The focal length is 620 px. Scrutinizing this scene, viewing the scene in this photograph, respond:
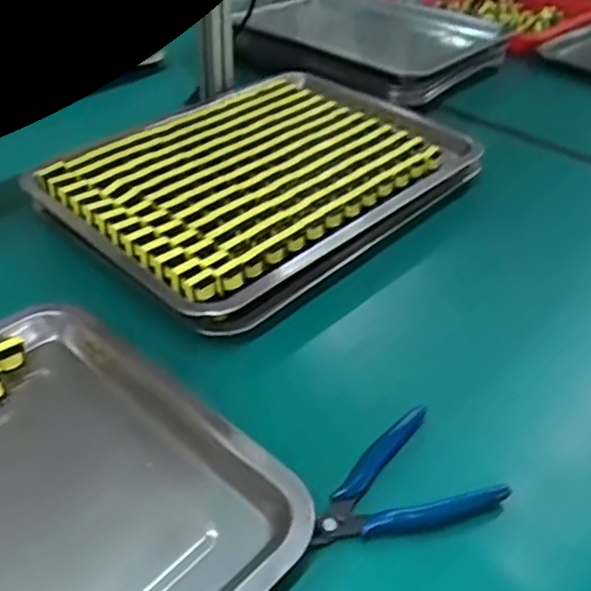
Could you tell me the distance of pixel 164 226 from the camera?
52.4cm

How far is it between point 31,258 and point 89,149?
0.125 metres

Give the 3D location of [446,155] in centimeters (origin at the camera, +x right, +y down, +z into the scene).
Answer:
(15.7, -14.5, 64.7)

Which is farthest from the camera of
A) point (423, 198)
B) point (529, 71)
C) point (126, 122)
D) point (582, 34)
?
point (582, 34)

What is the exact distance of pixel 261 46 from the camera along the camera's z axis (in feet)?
2.948

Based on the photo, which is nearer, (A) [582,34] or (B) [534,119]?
(B) [534,119]

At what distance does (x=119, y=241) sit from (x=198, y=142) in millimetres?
173

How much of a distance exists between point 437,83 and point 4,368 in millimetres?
600

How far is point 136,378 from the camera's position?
1.413 feet

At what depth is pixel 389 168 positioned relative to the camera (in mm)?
609

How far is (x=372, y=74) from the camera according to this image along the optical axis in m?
0.781

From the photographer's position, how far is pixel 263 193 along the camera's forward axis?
574 mm

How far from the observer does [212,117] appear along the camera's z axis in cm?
67.7

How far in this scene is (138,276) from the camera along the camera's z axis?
20.03 inches

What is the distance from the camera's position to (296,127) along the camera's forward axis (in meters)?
0.669

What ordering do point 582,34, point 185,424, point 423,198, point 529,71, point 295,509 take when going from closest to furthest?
point 295,509 → point 185,424 → point 423,198 → point 529,71 → point 582,34

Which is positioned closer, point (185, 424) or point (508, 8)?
point (185, 424)

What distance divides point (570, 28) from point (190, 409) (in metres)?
1.211

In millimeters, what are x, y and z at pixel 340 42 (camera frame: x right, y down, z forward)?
(86, -482, 1187)

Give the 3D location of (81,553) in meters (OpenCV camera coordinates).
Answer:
(-0.133, 0.160, 0.386)

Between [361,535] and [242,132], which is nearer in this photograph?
[361,535]

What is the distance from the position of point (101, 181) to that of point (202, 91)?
25.2cm

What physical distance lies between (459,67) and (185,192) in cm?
43.3
